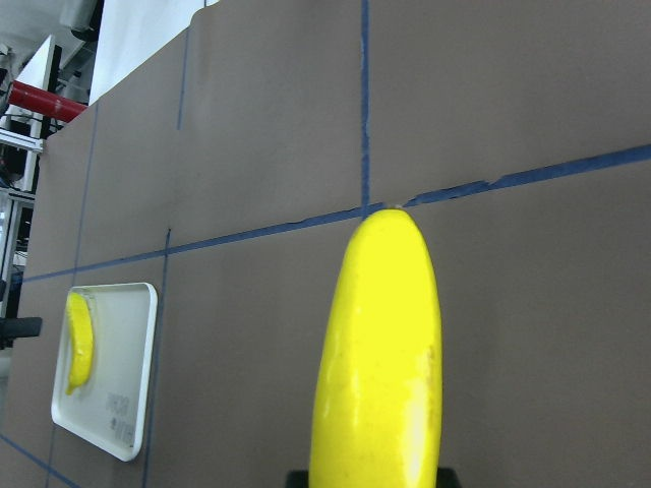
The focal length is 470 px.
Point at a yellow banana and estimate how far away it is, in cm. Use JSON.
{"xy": [376, 422], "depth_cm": 12.1}
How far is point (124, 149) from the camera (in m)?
0.93
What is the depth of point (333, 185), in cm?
50.6
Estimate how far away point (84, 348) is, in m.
0.86
